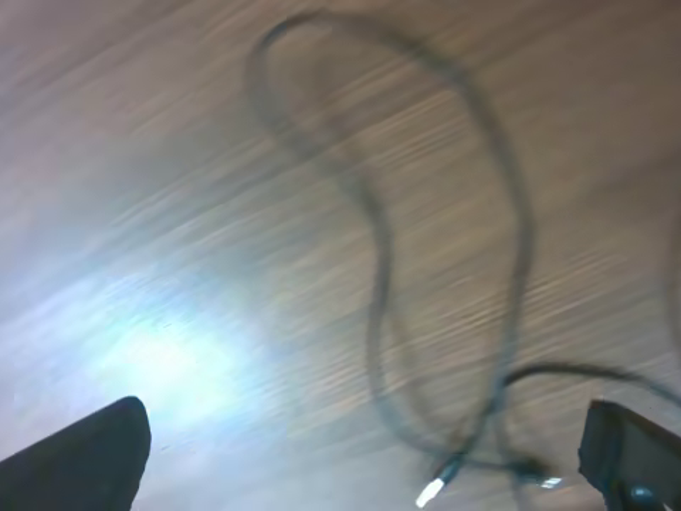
Distance of the spot at x=41, y=364 from the lens? Use cm.
33.5 cm.
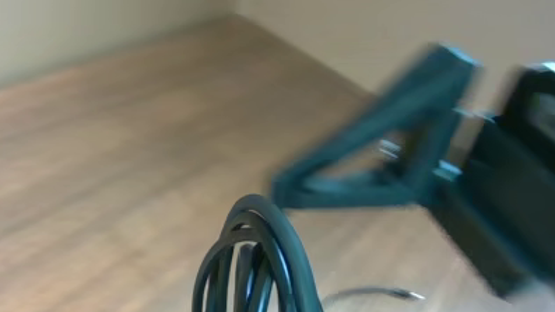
Distance of the spot at x=113, y=294 from the lens? Use cm.
44.0 cm.
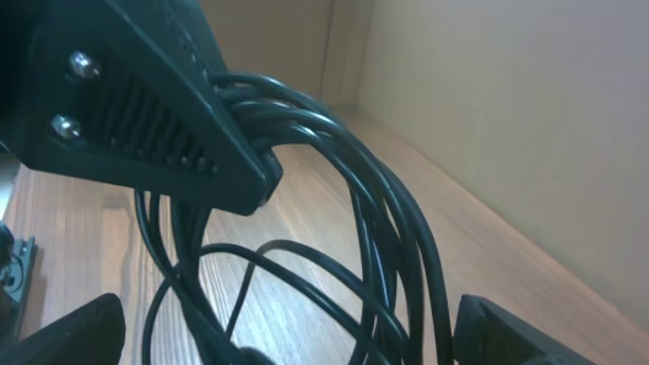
Distance of the spot at x=313, y=277 from the lens? Use cm.
55.6 cm.
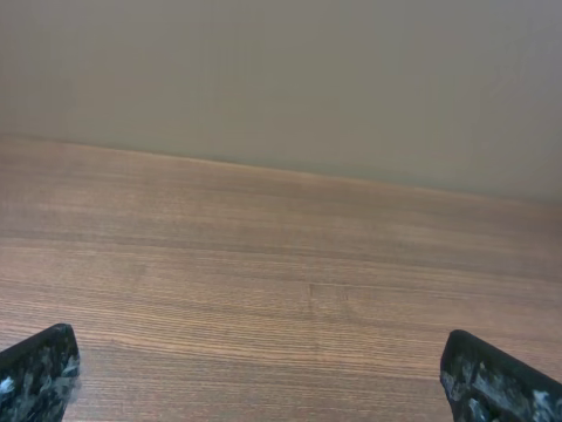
Distance of the wall located at x=265, y=81 from the lens? Use cm.
57.2 cm.
